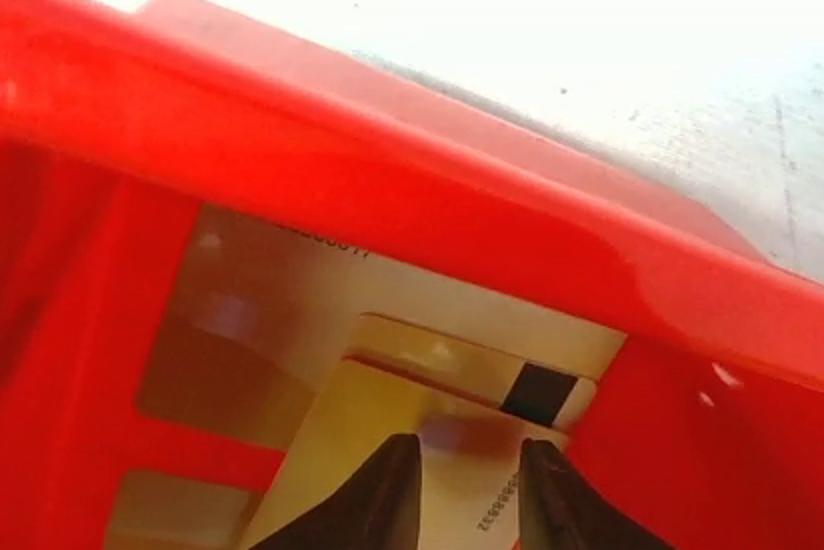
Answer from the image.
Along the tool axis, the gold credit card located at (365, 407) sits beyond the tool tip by 0.011m.
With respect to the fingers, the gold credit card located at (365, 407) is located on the left.
